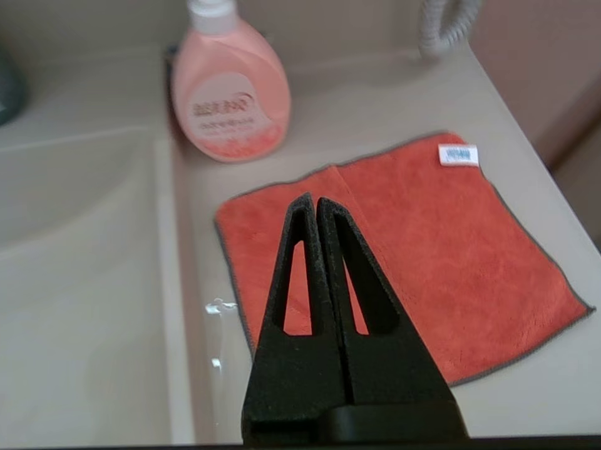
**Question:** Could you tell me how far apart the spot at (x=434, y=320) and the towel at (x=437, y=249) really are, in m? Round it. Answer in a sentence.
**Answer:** The distance separating the spot at (x=434, y=320) and the towel at (x=437, y=249) is roughly 0.07 m.

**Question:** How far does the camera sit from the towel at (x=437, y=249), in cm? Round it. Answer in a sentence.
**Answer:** The z-distance from the camera to the towel at (x=437, y=249) is 37 cm.

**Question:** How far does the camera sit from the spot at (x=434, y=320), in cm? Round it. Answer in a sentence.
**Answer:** The estimated depth of the spot at (x=434, y=320) from the camera is 34 cm.

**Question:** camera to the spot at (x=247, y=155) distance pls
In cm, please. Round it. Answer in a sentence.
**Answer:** The depth of the spot at (x=247, y=155) is 38 cm.

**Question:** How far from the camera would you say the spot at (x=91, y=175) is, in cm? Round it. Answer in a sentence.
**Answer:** The range from the camera to the spot at (x=91, y=175) is 38 cm.

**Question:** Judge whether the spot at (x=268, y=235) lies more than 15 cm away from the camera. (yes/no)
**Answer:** yes

